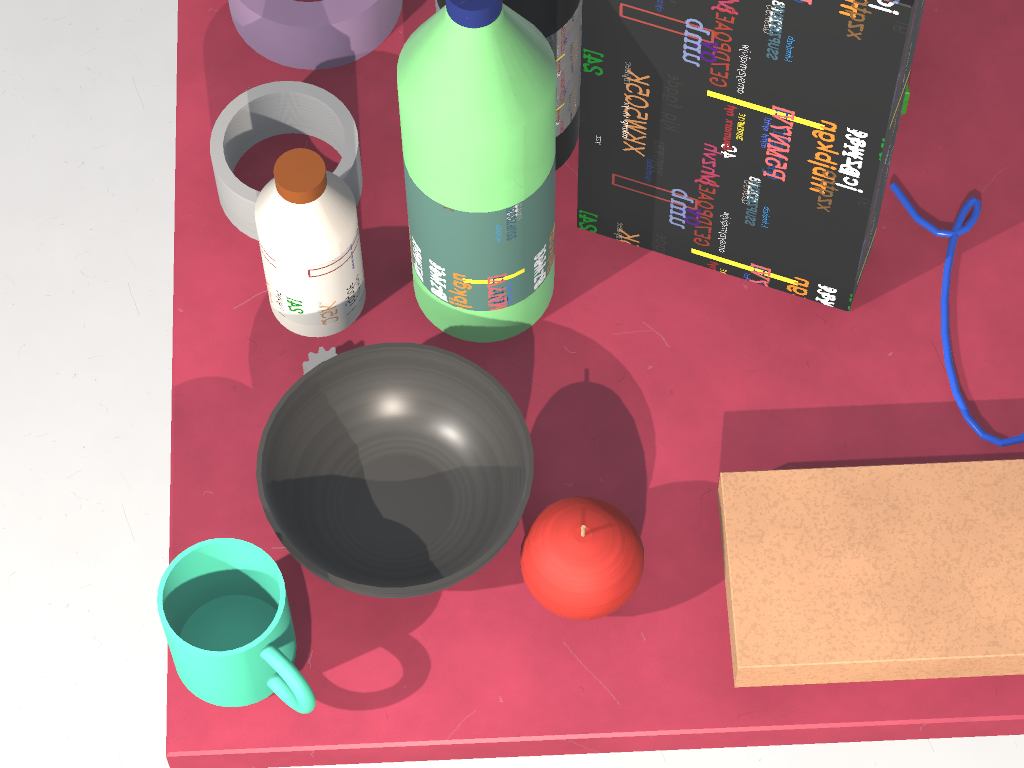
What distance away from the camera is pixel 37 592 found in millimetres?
2528

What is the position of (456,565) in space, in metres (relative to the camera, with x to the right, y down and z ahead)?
(-0.033, 0.106, 1.608)

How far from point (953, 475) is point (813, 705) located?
16.0 centimetres

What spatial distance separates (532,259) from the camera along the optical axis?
162.9 cm

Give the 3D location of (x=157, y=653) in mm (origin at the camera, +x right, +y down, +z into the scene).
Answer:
(-323, 245, 2499)

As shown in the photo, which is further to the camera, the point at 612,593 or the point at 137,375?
the point at 137,375

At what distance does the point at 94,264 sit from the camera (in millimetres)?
2688

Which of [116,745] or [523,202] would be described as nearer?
[523,202]

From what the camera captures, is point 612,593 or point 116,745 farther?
point 116,745

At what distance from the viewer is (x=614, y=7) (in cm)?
151.0

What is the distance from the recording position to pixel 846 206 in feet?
5.25

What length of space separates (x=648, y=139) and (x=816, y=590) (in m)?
0.28

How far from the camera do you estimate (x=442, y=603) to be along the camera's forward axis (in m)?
1.62

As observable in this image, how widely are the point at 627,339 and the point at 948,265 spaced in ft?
0.68

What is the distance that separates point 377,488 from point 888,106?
387 millimetres

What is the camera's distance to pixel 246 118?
5.687 feet

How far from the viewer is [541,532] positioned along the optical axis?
157.1 centimetres
